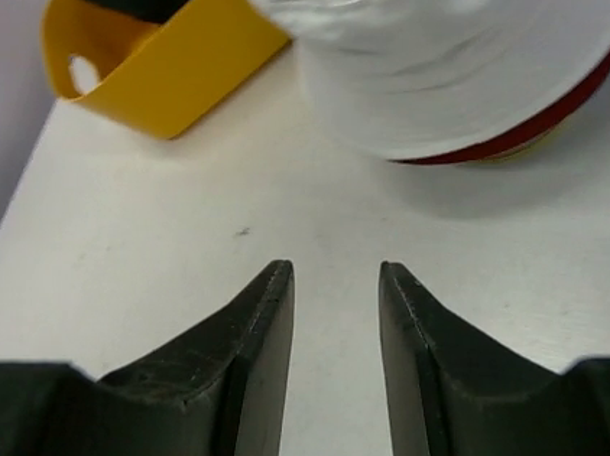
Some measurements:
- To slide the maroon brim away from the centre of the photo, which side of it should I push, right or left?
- Left
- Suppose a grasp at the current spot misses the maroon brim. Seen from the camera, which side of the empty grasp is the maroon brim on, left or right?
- Right
